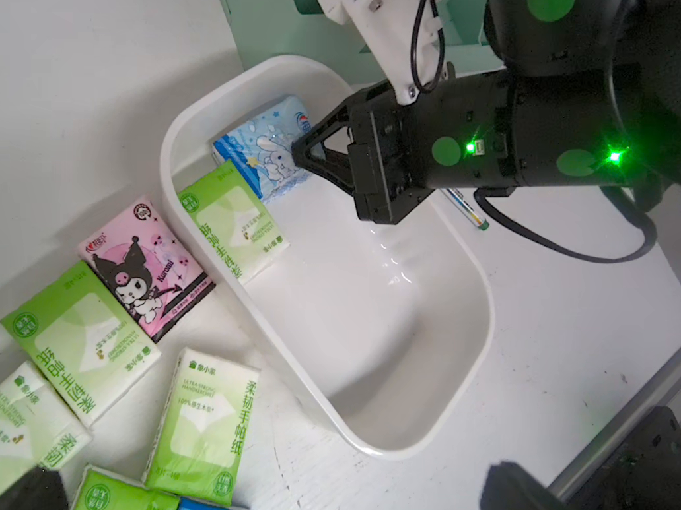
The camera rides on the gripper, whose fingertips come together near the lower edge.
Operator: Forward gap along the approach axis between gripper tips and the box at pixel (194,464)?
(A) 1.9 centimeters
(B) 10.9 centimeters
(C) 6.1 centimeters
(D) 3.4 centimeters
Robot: (B)
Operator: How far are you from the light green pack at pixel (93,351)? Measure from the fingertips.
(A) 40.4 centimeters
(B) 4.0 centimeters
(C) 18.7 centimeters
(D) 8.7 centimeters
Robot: (C)
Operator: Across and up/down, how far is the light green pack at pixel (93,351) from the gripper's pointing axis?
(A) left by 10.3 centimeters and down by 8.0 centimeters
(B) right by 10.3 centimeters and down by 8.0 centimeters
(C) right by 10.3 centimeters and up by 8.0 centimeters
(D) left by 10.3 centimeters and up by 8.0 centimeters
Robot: (A)
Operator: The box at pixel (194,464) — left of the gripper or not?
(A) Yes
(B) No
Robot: (A)
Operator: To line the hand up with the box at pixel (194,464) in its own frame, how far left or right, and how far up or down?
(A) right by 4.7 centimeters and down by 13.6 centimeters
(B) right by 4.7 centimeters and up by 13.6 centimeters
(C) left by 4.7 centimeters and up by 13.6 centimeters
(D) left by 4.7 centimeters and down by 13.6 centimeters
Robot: (D)
